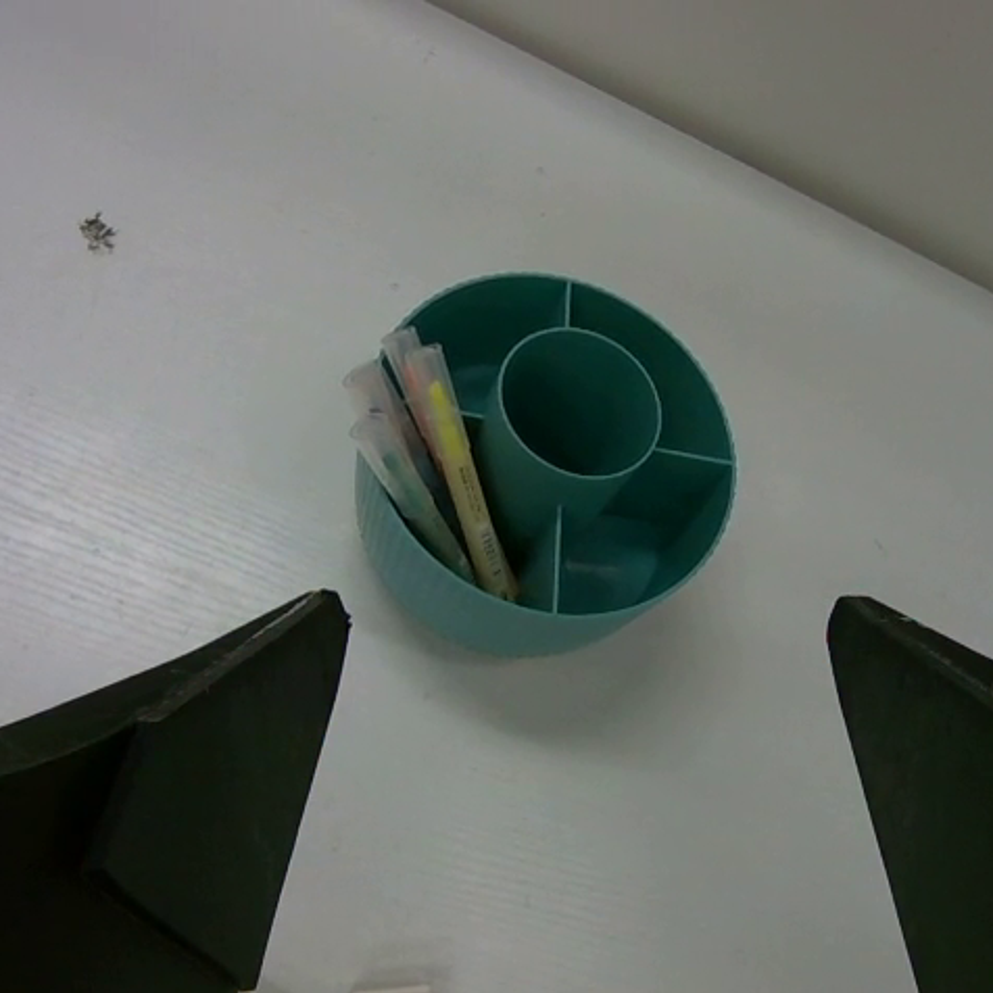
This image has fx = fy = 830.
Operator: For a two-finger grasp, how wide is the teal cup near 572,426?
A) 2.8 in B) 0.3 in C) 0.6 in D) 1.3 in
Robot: A
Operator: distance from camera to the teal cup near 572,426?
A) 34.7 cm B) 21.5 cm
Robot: A
